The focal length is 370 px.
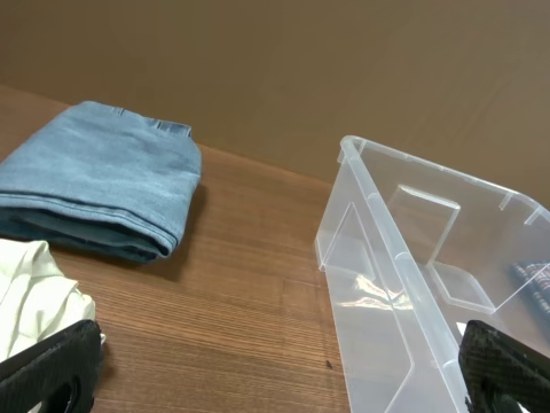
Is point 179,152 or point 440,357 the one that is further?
point 179,152

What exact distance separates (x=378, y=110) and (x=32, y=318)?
510 mm

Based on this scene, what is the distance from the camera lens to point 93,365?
9.4 centimetres

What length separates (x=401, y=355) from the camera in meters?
0.218

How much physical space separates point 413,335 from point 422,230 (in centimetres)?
29.5

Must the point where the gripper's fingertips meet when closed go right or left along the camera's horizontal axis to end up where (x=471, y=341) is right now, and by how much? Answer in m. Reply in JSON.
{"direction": "right", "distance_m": 0.046}

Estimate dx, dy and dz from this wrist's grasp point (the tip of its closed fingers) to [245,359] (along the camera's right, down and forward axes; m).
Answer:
(-0.025, 0.086, 0.196)

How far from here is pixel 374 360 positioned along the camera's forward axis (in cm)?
26.1

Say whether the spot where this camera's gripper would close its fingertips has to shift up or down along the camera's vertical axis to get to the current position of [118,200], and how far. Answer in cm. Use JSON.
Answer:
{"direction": "up", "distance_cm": 4.0}

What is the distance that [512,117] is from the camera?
0.575m

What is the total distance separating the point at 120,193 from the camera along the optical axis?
34.1 centimetres

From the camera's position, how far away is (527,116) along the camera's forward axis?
0.574 metres

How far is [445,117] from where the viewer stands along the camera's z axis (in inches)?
22.68

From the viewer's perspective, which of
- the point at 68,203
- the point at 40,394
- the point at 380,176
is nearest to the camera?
the point at 40,394

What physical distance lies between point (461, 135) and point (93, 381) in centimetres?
62.8

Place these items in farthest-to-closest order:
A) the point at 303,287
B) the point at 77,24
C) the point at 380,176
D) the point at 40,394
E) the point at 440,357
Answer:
the point at 77,24, the point at 380,176, the point at 303,287, the point at 440,357, the point at 40,394

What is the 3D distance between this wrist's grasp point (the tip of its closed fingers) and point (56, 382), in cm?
5.1

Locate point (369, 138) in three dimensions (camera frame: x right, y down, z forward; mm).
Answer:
(153, -110, 595)

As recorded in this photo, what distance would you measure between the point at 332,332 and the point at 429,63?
0.413 meters

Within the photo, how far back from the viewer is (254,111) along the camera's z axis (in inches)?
22.57

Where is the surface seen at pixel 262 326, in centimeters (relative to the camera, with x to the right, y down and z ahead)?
(-1.0, 10.4, 32.5)

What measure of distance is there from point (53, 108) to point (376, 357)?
0.544 metres

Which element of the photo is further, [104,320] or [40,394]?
[104,320]

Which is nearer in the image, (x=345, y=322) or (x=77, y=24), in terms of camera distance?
(x=345, y=322)

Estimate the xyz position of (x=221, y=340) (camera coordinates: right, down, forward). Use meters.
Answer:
(-0.043, 0.107, 0.300)

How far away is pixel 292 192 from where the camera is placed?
1.843ft
